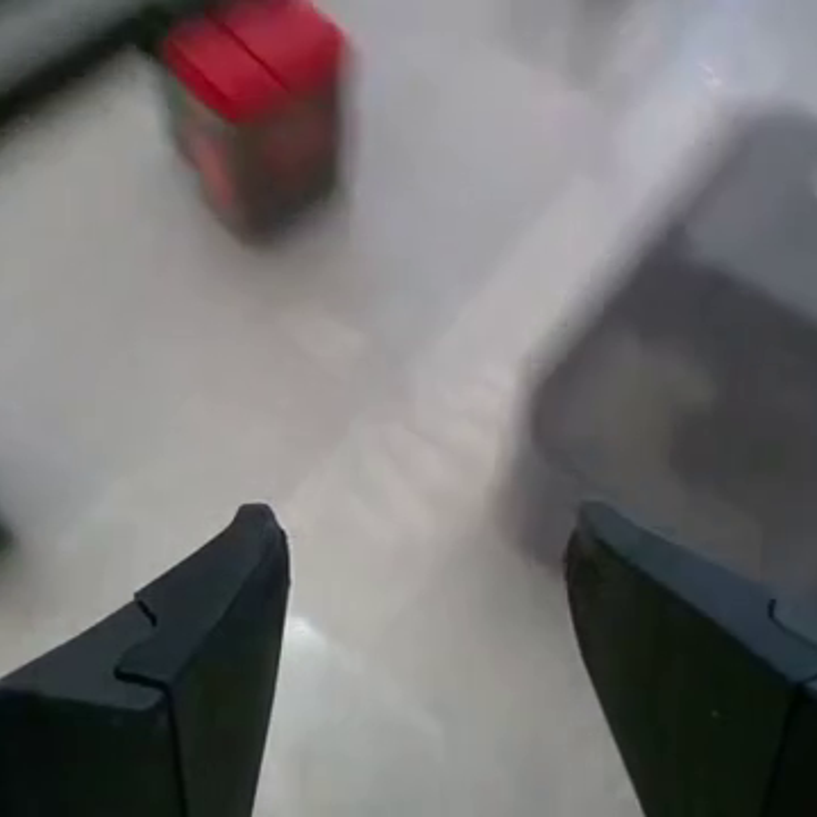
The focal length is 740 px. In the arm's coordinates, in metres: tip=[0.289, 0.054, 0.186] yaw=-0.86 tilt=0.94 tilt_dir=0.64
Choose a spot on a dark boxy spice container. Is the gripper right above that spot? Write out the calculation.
Dark boxy spice container: pixel (255, 55)
Going straight down, the gripper lands at: (340, 747)
Error right in the picture: about -0.044 m
Error up in the picture: about 0.234 m
Picture right, in the arm's axes = (cos(yaw), sin(yaw)) = (cos(-0.86), sin(-0.86)) = (0.652, -0.758)
Picture up, in the arm's axes = (-sin(yaw), cos(yaw)) = (0.758, 0.652)
Move = error right * picture right + error up * picture up = -0.044 * (0.652, -0.758) + 0.234 * (0.758, 0.652) = (0.149, 0.186) m
Target = tip + move = (0.289, 0.054) + (0.149, 0.186) = (0.438, 0.240) m
Distance to move = sqrt(0.149^2 + 0.186^2) = 0.238 m
Lined up (within 0.02 m)? 0.238 >= 0.02, so no
